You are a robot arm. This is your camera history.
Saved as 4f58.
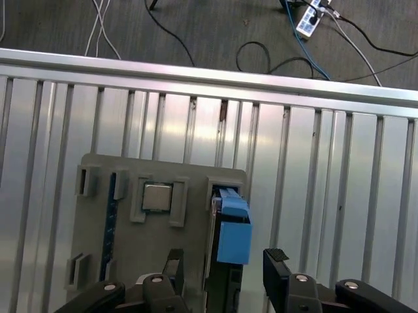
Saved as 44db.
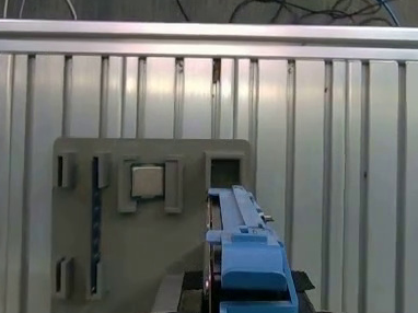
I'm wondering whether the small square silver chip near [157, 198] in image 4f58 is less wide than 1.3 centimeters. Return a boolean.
false
